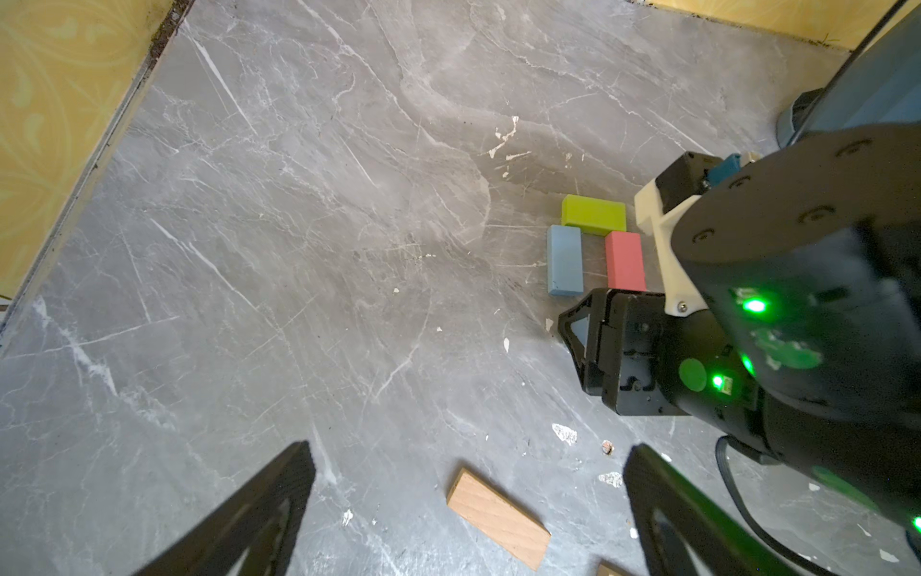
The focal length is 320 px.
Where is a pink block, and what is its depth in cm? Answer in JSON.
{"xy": [621, 243], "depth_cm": 30.5}
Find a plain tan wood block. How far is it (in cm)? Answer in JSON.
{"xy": [475, 500], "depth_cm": 23.3}
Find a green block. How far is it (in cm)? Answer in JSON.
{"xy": [593, 214], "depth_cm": 31.2}
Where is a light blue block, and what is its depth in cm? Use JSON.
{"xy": [564, 236], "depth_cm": 30.2}
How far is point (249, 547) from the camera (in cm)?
7.7
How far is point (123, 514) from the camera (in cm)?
22.0
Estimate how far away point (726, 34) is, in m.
0.436
